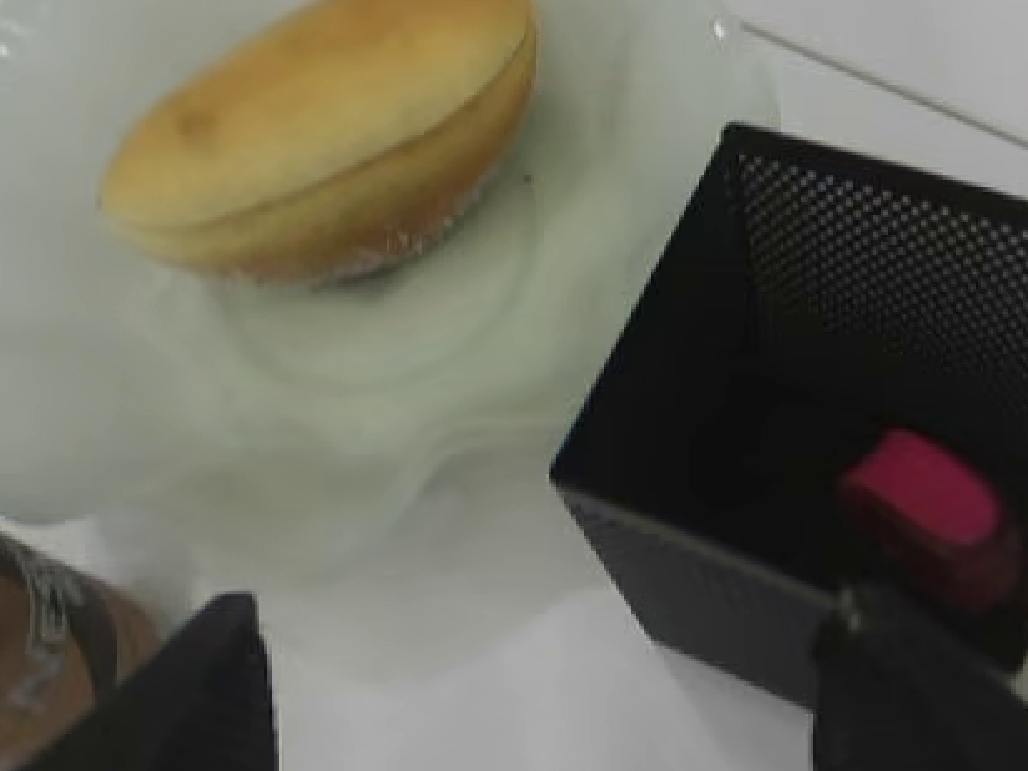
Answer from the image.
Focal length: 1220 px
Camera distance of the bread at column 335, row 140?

11.5 inches

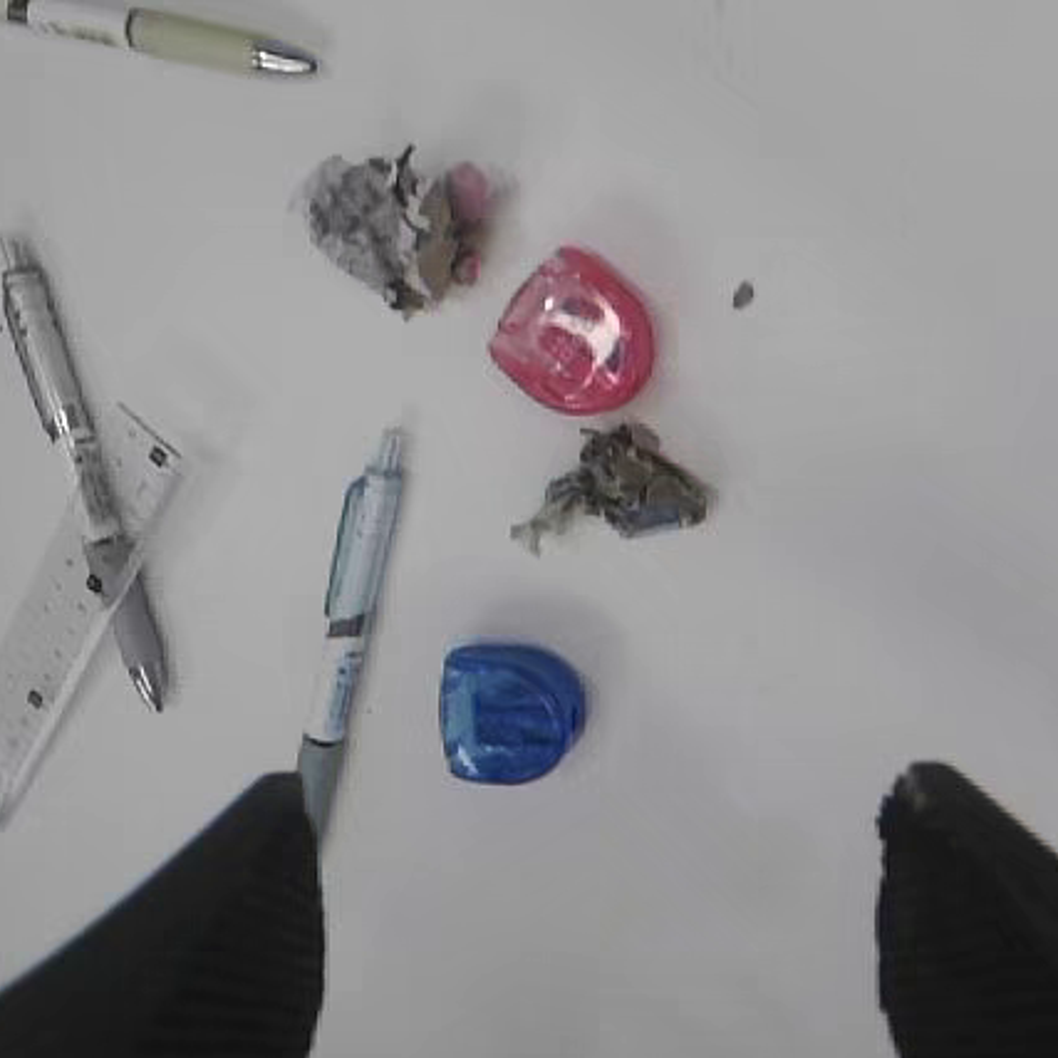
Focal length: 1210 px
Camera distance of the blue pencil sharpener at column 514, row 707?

13.3 inches

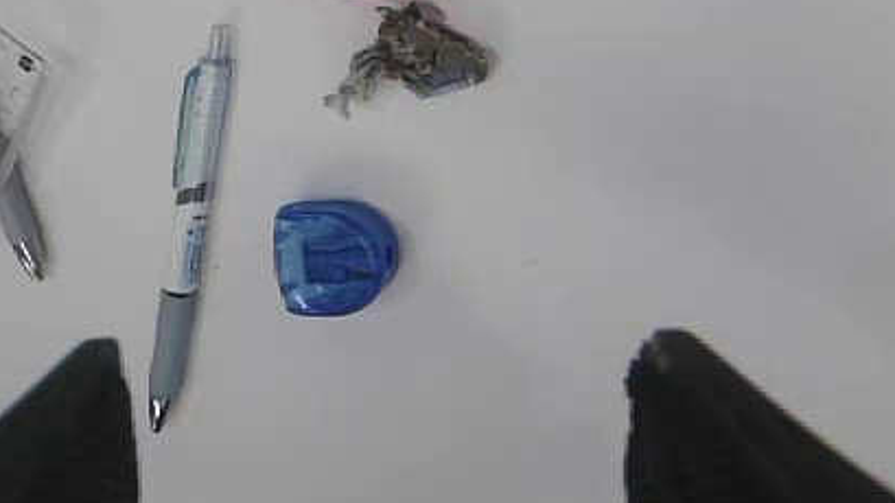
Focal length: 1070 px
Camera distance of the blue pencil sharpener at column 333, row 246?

13.7 inches

